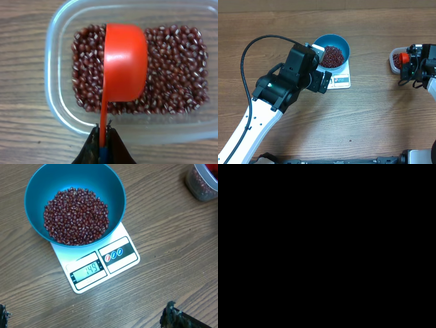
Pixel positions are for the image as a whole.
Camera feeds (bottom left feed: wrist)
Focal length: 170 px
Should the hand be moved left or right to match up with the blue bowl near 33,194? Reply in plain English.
Left, judging by the image.
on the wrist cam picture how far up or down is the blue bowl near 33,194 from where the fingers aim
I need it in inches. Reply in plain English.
I'd say 1.6 inches up.
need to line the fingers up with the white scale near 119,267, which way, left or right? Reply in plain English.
Should be right.
